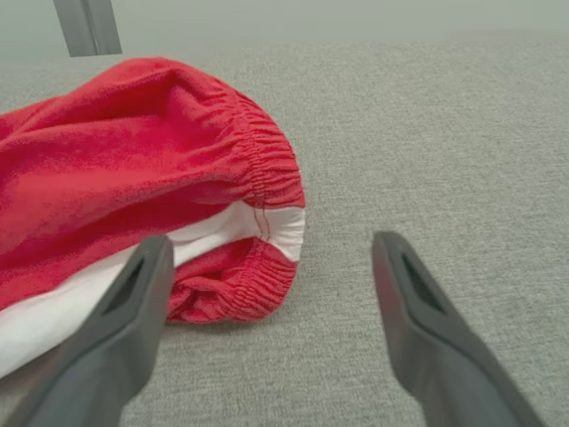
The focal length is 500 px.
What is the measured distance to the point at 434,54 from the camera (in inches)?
15.44

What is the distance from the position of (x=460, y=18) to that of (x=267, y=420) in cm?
70.8

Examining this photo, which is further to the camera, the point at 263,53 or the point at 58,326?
the point at 263,53

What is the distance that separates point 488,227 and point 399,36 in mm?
571

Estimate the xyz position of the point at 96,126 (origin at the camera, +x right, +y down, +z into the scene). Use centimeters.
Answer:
(-6.9, -3.2, 17.7)

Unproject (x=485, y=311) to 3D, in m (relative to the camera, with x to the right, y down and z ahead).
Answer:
(0.078, 0.038, 0.198)

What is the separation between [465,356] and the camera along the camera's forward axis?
77 mm

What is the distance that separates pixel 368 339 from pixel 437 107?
0.185 meters

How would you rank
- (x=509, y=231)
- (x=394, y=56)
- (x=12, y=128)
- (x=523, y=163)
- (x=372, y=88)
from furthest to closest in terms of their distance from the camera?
(x=394, y=56) → (x=372, y=88) → (x=523, y=163) → (x=509, y=231) → (x=12, y=128)

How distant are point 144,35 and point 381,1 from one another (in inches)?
13.21

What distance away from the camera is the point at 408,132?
0.292 meters

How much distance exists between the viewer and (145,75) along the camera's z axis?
17.7 centimetres

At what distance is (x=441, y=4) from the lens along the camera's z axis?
710mm

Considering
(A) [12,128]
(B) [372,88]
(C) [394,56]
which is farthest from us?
(C) [394,56]

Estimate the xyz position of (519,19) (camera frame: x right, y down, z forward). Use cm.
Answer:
(34.0, -28.2, 73.4)

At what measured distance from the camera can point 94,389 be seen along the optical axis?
0.233 ft

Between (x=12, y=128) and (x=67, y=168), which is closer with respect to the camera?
(x=67, y=168)

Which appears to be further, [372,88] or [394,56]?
[394,56]

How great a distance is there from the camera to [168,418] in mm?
163

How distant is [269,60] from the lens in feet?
1.240

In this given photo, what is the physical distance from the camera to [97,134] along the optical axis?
0.177 metres

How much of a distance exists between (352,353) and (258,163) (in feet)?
0.252
